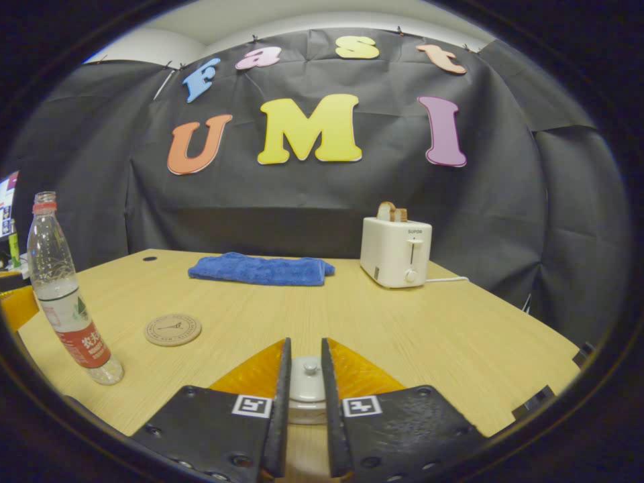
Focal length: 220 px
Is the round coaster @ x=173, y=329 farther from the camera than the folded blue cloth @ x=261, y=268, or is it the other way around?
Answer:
Looks like the folded blue cloth.
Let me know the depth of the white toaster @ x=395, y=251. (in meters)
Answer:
Depth: 0.461 m.
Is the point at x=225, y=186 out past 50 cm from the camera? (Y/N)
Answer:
Y
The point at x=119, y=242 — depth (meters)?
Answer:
The depth is 0.642 m.
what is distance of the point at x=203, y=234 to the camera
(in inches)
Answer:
Approximately 28.7 in.
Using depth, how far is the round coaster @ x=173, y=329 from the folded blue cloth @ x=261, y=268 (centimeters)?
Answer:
Roughly 31.0 cm in a straight line.
